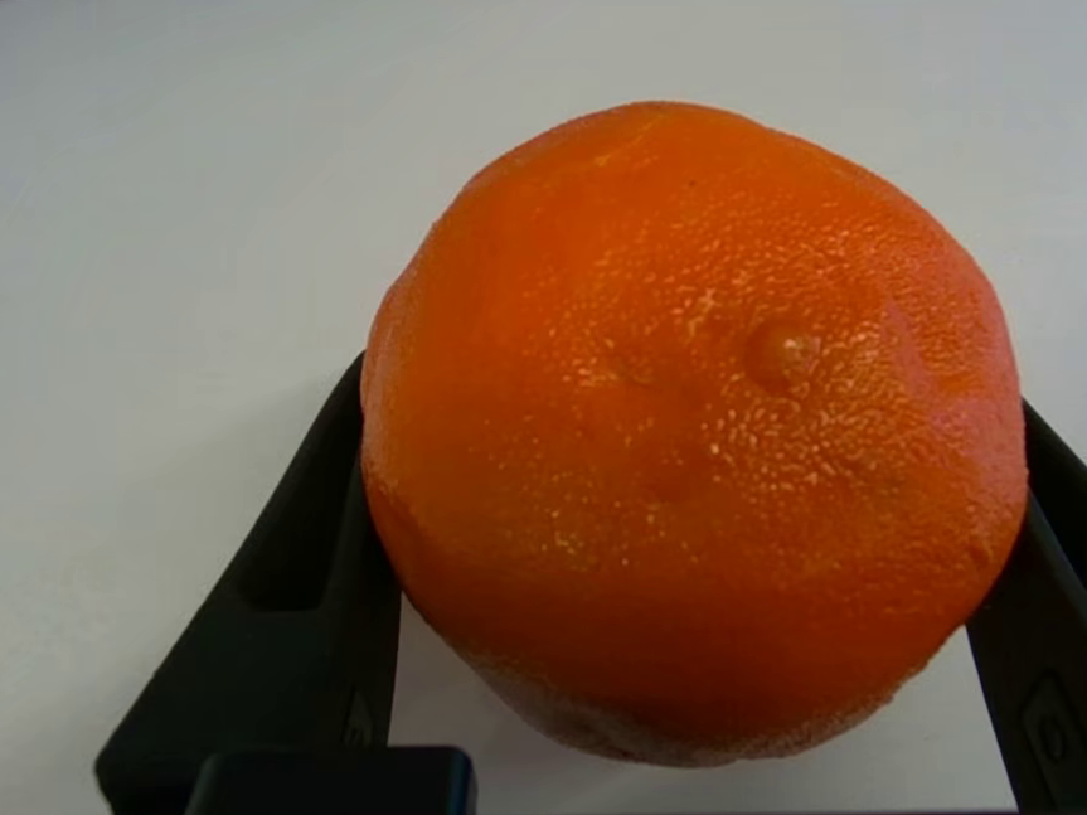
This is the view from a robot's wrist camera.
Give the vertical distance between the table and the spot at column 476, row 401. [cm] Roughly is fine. ~7 centimeters
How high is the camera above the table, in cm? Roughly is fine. ~14 centimeters
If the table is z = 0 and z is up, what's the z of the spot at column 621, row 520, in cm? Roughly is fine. ~8 centimeters
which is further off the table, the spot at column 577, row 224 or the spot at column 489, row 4 the spot at column 577, row 224
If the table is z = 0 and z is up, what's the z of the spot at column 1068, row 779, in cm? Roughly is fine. ~6 centimeters
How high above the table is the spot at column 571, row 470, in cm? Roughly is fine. ~7 centimeters
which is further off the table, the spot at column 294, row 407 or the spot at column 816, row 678 the spot at column 816, row 678
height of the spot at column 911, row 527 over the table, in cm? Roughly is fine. ~8 centimeters
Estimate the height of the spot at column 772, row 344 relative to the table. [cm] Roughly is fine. ~8 centimeters
